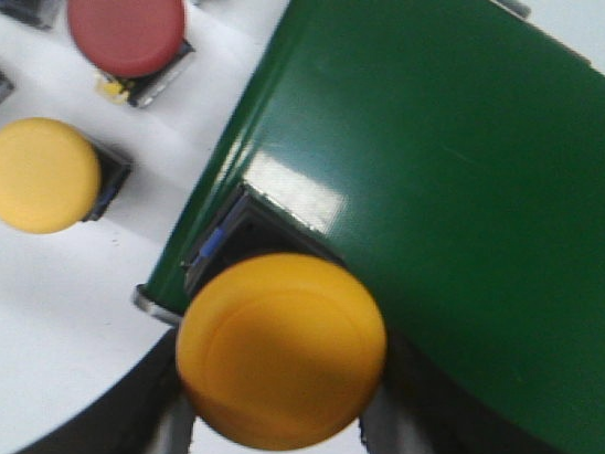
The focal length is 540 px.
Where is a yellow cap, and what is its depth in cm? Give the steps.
Pixel: (282, 339)
Edges: (190, 397), (375, 304)
Apparent size = sqrt((375 - 190)^2 + (397 - 304)^2) = 207 px
Real size: about 3.8 cm
Depth = focal length * real size / apparent size = 540 * 3.8 / 207 = 9.9 cm
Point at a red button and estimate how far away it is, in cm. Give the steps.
Pixel: (129, 38)
Edges: (73, 38), (182, 38)
Apparent size = 182 - 73 = 109 px
Real size: about 3.4 cm
Depth = focal length * real size / apparent size = 540 * 3.4 / 109 = 16.8 cm
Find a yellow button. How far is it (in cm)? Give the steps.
Pixel: (39, 171)
Edges: (40, 118), (40, 232)
Apparent size = 232 - 118 = 114 px
Real size: about 3.7 cm
Depth = focal length * real size / apparent size = 540 * 3.7 / 114 = 17.5 cm
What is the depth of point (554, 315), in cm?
22.0
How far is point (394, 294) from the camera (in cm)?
21.0
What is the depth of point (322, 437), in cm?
10.2
